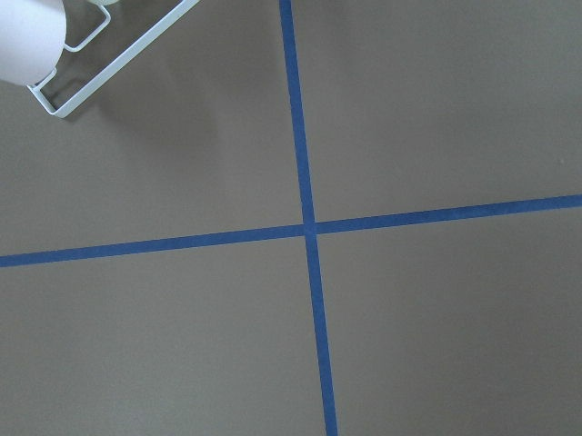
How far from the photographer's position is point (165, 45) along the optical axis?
0.359 m

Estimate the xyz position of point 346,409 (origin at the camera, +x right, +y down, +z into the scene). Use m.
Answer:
(0.047, 0.161, 0.361)

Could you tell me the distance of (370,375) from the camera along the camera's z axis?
0.358 m

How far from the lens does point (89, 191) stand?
37.0cm

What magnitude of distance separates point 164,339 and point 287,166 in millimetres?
186

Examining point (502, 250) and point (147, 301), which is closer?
point (502, 250)

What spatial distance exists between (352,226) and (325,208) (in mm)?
27

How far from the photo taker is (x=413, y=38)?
34.2 centimetres

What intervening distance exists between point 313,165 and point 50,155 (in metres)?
0.231

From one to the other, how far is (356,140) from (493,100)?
0.113 metres

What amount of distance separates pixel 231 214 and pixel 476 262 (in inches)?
8.15

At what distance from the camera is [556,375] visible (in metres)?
0.345

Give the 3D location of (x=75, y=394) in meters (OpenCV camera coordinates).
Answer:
(-0.195, 0.157, 0.380)

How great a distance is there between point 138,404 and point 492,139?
14.86 inches

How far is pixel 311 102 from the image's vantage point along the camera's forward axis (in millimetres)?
351

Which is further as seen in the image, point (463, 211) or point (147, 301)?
point (147, 301)

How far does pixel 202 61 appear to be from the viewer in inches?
14.05

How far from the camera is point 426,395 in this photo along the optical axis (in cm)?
35.5

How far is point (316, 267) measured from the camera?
1.171 feet

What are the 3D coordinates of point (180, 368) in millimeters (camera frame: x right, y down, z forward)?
(-97, 130, 371)
